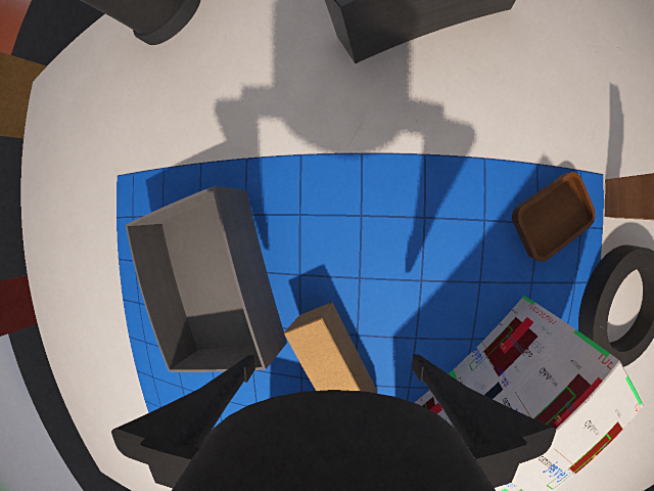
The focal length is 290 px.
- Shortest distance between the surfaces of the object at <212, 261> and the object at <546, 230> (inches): 7.7
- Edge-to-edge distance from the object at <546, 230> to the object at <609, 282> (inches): 1.5
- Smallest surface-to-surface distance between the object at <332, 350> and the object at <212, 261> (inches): 0.7
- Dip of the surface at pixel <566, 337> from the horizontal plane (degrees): 90
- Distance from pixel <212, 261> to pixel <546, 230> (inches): 10.8
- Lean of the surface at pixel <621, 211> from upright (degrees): 0
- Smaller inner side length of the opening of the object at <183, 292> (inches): 3.7
